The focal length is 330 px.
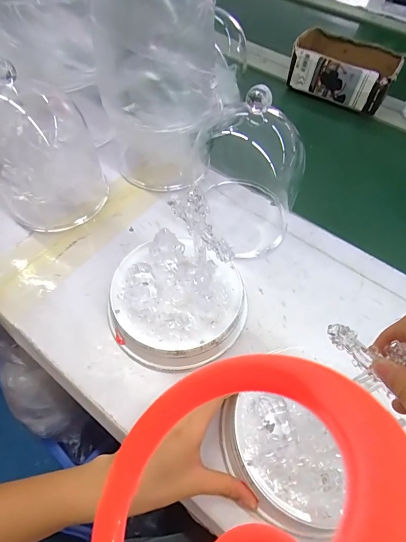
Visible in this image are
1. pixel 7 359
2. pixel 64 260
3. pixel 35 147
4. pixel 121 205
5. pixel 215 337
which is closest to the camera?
pixel 215 337

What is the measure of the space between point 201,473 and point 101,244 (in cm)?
28.1

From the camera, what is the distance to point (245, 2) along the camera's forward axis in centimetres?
96.9

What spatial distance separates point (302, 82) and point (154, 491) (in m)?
0.661

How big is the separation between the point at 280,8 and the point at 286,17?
0.029m

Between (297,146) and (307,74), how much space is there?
0.314 meters

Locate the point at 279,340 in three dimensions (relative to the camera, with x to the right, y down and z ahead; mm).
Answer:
(84, 76, 361)

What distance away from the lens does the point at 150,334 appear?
1.057 feet

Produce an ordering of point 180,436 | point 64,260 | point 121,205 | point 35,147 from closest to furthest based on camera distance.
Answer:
point 180,436 → point 35,147 → point 64,260 → point 121,205

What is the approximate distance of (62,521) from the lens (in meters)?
0.261

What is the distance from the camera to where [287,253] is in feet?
1.391

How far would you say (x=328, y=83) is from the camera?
1.922 ft

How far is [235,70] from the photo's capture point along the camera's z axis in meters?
0.501

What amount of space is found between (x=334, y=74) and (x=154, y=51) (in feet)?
1.188

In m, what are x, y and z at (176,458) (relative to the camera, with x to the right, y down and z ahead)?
(-0.020, 0.145, 0.255)

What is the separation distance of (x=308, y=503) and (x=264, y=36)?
1.207m

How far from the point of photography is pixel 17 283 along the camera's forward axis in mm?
394

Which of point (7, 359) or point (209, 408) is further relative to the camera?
point (7, 359)

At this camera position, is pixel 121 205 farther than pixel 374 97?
No

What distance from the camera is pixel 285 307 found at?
383 mm

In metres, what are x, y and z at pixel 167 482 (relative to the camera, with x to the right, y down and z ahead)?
(-0.027, 0.161, 0.252)

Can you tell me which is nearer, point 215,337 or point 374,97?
point 215,337

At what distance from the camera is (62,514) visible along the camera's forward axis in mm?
261
